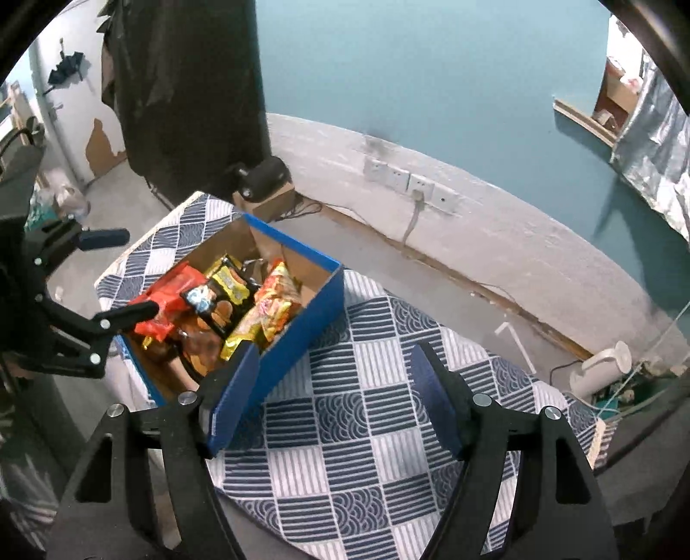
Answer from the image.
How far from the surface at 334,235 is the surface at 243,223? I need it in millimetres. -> 660
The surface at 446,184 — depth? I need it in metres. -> 0.728
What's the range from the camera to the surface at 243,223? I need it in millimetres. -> 465
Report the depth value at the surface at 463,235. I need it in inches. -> 31.8
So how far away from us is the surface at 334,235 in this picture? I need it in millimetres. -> 1098
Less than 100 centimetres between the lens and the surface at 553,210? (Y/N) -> Y
